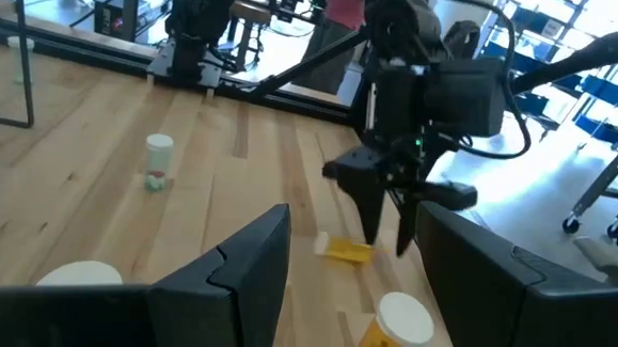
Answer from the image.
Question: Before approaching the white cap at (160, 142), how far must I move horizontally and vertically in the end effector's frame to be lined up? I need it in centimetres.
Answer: left 18.5, down 5.6

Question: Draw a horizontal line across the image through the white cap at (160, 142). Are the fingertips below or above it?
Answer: below

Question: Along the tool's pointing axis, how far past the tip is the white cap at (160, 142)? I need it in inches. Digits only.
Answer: 10.2

